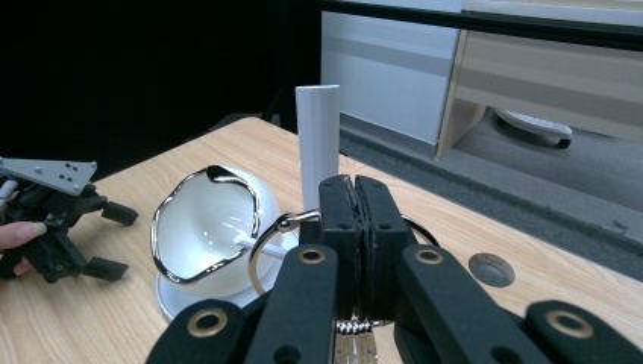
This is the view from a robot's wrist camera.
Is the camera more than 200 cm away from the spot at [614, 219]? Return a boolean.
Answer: False
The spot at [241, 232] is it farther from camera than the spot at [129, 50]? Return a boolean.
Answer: False
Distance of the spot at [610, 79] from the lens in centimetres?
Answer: 106.9 cm.
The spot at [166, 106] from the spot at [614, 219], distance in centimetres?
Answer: 174.6 cm.
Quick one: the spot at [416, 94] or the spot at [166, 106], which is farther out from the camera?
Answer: The spot at [416, 94].
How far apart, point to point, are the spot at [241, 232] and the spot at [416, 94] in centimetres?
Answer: 136.0 cm.
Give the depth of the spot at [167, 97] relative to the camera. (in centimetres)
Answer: 119.2 cm.
